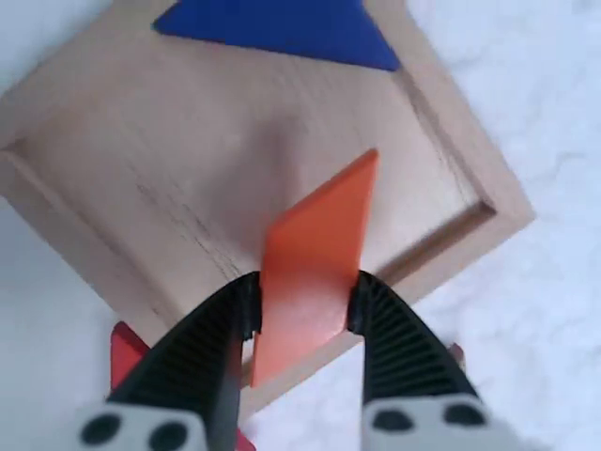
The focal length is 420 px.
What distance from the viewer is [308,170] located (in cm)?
13.0

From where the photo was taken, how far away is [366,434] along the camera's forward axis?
0.07 meters

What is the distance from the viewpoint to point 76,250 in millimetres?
128

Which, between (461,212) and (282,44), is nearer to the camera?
(282,44)

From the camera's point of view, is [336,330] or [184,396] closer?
[184,396]

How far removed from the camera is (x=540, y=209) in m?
0.14

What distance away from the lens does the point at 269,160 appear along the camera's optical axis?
0.13 m

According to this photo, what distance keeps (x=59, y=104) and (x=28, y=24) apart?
0.02 meters

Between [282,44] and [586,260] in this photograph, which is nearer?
[282,44]

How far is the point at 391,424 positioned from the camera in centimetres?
7.2

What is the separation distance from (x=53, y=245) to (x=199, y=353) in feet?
0.22

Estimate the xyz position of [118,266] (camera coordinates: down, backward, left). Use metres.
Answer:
(0.013, -0.132, 0.059)

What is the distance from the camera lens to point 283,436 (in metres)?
0.15

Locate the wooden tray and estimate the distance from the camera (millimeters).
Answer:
(122, 207), 128 millimeters

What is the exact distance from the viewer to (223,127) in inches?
4.92

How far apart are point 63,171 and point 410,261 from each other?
109 millimetres

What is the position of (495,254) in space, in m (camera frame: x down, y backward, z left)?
(0.010, -0.145, -0.064)
